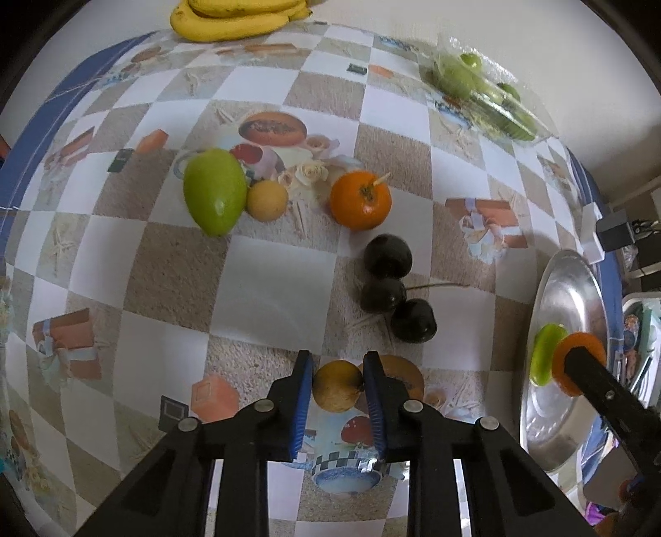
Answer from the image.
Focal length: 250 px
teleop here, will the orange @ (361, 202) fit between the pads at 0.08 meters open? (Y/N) Y
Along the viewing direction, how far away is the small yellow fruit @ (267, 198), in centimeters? Roughly 13.2 centimeters.
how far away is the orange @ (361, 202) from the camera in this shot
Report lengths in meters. It's 0.132 meters away.
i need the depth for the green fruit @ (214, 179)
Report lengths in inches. 4.5 inches, roughly.
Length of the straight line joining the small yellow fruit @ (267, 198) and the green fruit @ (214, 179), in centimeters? Straight line: 3.2 centimeters.
